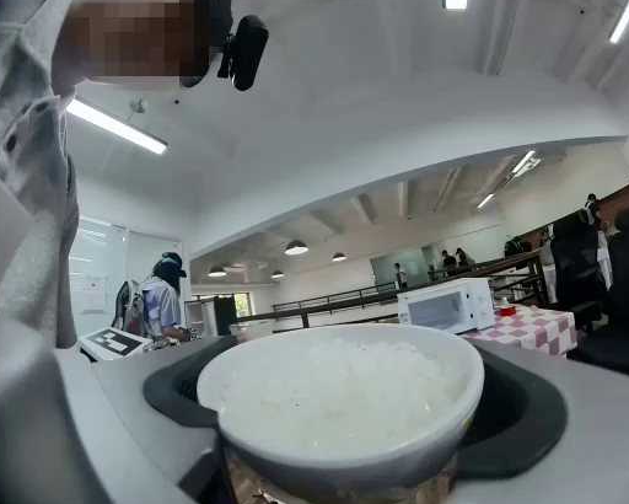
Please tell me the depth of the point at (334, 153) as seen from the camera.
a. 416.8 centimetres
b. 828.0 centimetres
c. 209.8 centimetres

c.

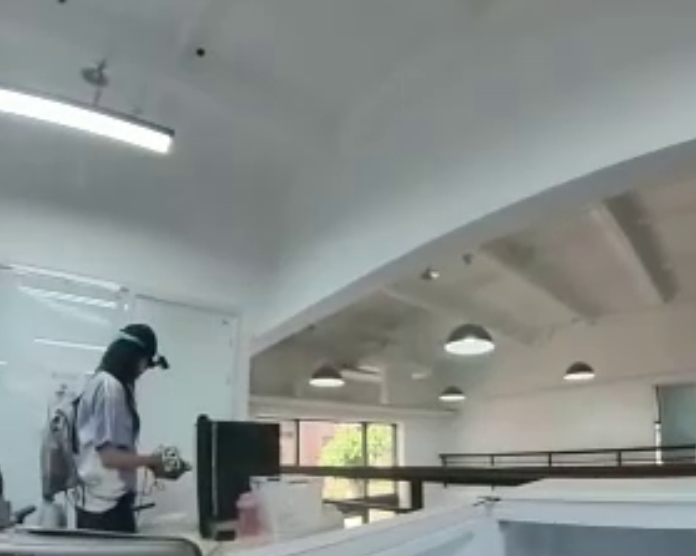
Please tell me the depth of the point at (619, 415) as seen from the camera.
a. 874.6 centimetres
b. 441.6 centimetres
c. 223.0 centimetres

b.

